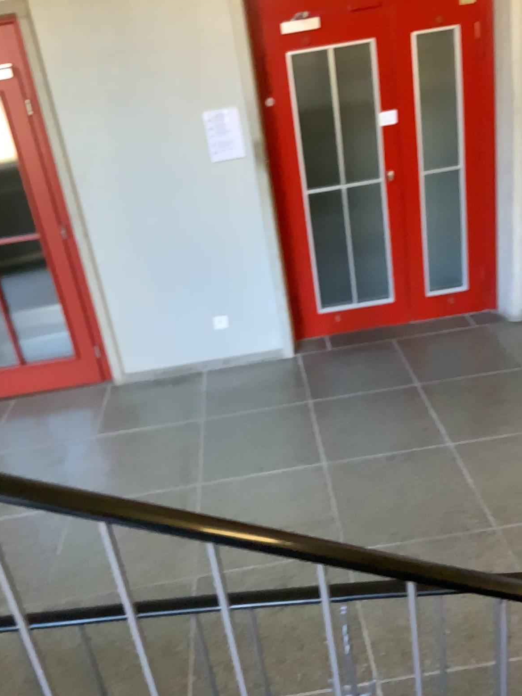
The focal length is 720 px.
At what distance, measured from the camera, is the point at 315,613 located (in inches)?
108

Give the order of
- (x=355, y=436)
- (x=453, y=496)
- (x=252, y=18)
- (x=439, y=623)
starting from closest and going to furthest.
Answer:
(x=439, y=623), (x=453, y=496), (x=355, y=436), (x=252, y=18)

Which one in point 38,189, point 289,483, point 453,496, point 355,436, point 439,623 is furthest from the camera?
point 38,189

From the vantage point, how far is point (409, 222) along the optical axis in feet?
16.0

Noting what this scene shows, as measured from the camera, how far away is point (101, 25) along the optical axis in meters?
4.14

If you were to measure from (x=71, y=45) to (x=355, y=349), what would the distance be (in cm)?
262

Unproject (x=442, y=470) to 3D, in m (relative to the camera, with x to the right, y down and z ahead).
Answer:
(0.91, 0.61, 3.60)

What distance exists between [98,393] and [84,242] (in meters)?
1.03

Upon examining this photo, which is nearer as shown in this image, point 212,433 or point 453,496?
point 453,496

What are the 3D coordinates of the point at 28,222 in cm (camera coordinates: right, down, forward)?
(-152, -82, 470)

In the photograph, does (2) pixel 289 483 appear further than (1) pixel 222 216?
No

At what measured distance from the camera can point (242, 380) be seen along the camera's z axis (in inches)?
190

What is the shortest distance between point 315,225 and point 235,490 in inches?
80.8

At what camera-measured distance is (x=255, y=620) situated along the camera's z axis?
109 inches

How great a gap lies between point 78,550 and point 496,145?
11.4 feet

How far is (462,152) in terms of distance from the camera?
15.5 feet

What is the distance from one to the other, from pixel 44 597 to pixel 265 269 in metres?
2.54

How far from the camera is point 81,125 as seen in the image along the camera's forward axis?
4.37m

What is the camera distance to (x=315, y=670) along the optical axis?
104 inches

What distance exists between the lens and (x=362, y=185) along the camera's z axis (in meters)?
4.82

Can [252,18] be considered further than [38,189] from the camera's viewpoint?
No

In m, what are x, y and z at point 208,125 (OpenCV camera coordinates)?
(-0.32, -1.36, 4.40)

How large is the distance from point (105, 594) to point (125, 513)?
89.0 inches
